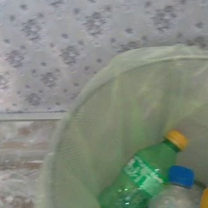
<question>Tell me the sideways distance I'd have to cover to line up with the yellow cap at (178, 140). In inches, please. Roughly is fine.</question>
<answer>6in right.</answer>
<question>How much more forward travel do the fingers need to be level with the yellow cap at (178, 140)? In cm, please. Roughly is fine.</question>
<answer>23cm.</answer>
